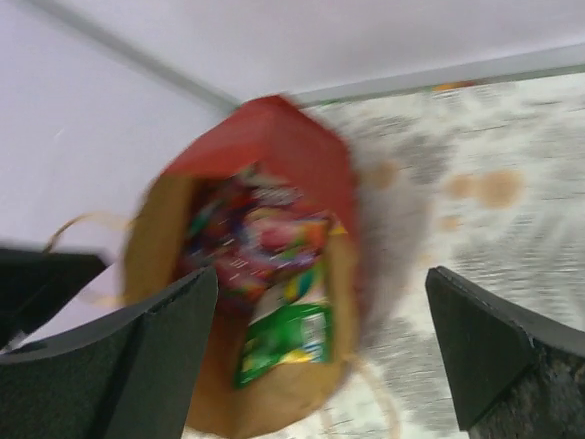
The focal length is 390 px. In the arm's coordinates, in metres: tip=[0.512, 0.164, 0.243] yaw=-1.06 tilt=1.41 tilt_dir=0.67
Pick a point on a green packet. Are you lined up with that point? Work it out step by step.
Green packet: pixel (290, 331)
Spot straight below the gripper: (540, 349)
Gap right in the picture ≈ -0.249 m
Gap up in the picture ≈ 0.046 m
Picture right, in the arm's axes = (cos(yaw), sin(yaw)) = (cos(-1.06), sin(-1.06)) = (0.489, -0.872)
Picture up, in the arm's axes = (-sin(yaw), cos(yaw)) = (0.872, 0.489)
Move = gap right × picture right + gap up × picture up = -0.249 × (0.489, -0.872) + 0.046 × (0.872, 0.489) = (-0.082, 0.240) m
New position = tip + move = (0.512, 0.164) + (-0.082, 0.240) = (0.430, 0.404) m
Distance to move = √((-0.082)² + 0.240²) = 0.254 m
Lined up (within 0.02 m)? 0.254 ≥ 0.02, so no
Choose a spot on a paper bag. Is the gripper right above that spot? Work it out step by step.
Paper bag: pixel (267, 135)
Spot straight below the gripper: (540, 349)
Gap right in the picture ≈ -0.114 m
Gap up in the picture ≈ 0.163 m
Picture right, in the arm's axes = (cos(yaw), sin(yaw)) = (cos(-1.06), sin(-1.06)) = (0.489, -0.872)
Picture up, in the arm's axes = (-sin(yaw), cos(yaw)) = (0.872, 0.489)
Move = gap right × picture right + gap up × picture up = -0.114 × (0.489, -0.872) + 0.163 × (0.872, 0.489) = (0.086, 0.179) m
New position = tip + move = (0.512, 0.164) + (0.086, 0.179) = (0.598, 0.343) m
Distance to move = √(0.086² + 0.179²) = 0.199 m
Lined up (within 0.02 m)? 0.199 ≥ 0.02, so no
